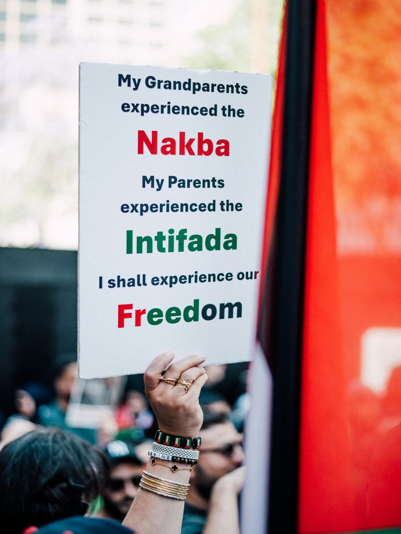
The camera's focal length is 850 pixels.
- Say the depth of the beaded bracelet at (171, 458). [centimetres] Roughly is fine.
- 114cm
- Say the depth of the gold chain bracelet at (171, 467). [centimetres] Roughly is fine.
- 113cm
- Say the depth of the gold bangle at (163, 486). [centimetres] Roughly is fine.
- 112cm
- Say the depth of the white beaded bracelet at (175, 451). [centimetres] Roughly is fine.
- 114cm
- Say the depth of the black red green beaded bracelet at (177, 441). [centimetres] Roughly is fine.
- 115cm
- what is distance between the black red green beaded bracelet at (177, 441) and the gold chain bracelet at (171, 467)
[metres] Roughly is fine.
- 0.04m
